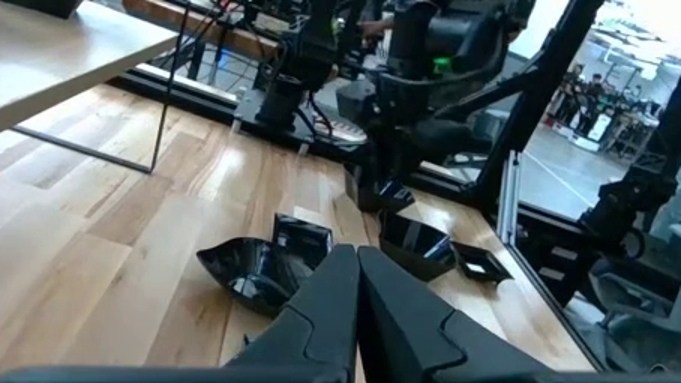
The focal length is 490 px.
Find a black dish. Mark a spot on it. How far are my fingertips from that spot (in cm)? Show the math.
Where the fingertips would meet: pixel (363, 273), depth: about 11.0 cm
Black dish: pixel (416, 244), depth: about 55.0 cm
Ahead = object depth - fingertip depth = 55.0 - 11.0 = 44.0 cm
Right of the fingertips: about 10.0 cm
Down from the fingertips: about 4.4 cm
Total distance = sqrt(ahead^2 + right^2 + down^2) = sqrt(44.0^2 + 10.0^2 + 4.4^2) = 45.3 cm
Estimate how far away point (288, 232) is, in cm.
48.5
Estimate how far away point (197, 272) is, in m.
0.402
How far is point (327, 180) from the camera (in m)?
0.706
